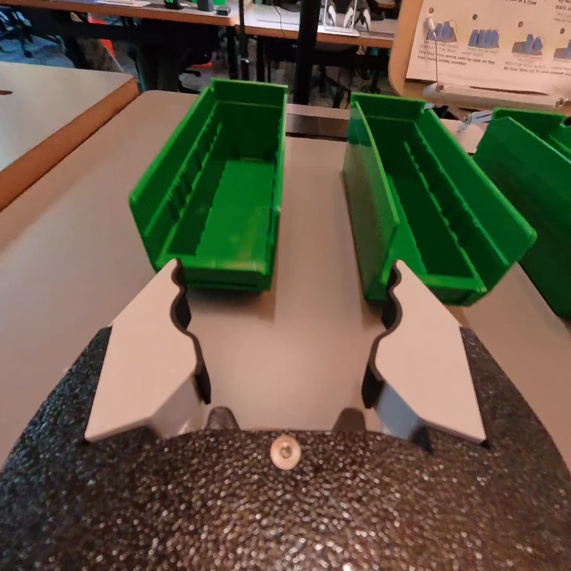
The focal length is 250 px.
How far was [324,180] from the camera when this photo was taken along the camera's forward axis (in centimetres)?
39.1

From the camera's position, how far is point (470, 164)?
0.236m

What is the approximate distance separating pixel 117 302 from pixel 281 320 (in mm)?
155

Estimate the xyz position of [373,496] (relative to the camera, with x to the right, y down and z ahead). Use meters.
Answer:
(0.016, 0.037, 0.045)

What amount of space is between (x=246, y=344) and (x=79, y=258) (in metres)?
0.205

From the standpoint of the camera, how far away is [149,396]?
65 millimetres

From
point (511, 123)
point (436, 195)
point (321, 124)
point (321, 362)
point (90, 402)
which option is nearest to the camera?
point (90, 402)

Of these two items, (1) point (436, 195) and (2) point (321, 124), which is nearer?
(1) point (436, 195)

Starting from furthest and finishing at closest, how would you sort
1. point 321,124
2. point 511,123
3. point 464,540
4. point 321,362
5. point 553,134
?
point 321,124
point 553,134
point 511,123
point 321,362
point 464,540

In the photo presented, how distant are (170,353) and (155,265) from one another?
0.492 feet

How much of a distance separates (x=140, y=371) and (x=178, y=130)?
246 mm

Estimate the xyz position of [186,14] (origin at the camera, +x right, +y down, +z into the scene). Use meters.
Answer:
(-0.477, -1.300, 1.181)

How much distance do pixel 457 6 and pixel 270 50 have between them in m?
1.394

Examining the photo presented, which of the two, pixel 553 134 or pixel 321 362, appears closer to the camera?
pixel 321 362

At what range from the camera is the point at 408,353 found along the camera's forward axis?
2.98 inches

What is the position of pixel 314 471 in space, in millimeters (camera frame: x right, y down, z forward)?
(6, 35, 48)

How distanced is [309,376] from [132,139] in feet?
1.592

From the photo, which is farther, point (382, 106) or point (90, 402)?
point (382, 106)

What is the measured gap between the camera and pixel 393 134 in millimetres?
371

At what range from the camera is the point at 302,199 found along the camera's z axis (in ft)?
1.170

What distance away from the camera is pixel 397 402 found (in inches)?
2.56

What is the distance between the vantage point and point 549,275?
10.52 inches

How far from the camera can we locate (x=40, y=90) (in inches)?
18.22
